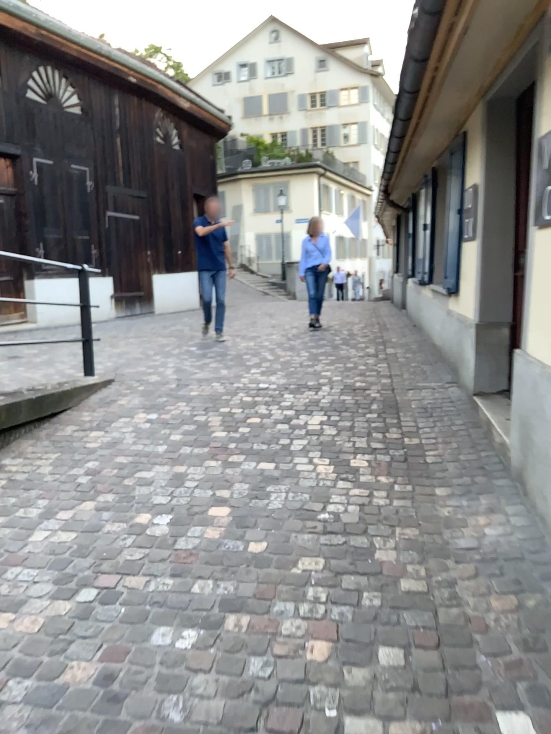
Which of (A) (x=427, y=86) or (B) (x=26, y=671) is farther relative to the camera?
(A) (x=427, y=86)

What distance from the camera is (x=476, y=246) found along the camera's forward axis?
4168 mm

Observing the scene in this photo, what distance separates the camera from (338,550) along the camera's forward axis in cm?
253

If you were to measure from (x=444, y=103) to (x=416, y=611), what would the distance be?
3545 mm

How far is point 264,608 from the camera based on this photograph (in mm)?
2178

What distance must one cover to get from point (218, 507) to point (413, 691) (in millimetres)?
1390

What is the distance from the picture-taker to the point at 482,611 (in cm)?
210

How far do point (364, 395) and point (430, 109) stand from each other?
7.23ft

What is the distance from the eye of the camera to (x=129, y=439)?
3998 millimetres

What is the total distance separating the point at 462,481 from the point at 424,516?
0.42 m

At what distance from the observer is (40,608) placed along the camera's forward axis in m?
2.23

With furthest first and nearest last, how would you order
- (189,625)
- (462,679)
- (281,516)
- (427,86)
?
1. (427,86)
2. (281,516)
3. (189,625)
4. (462,679)

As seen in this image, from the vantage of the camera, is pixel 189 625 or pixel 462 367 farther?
pixel 462 367

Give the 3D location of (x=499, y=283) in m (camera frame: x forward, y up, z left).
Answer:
(4.07, 0.50, -1.49)

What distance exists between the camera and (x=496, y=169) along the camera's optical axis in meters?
4.01

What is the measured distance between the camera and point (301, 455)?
359 cm

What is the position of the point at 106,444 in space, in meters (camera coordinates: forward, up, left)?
(3.91, -0.54, 1.07)

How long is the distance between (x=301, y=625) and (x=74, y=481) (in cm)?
174

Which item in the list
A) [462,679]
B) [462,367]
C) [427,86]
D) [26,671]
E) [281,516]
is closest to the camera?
[462,679]

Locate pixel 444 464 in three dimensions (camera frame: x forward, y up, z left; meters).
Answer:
(3.33, -0.57, -0.92)

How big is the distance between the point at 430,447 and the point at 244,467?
110cm

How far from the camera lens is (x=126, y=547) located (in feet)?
8.59
